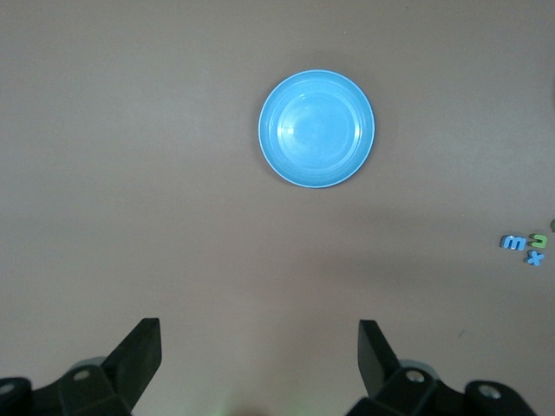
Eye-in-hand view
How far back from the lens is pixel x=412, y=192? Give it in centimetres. 61.3
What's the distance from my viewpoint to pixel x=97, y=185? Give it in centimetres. 63.7
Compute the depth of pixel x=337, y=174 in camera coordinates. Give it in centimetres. 59.9
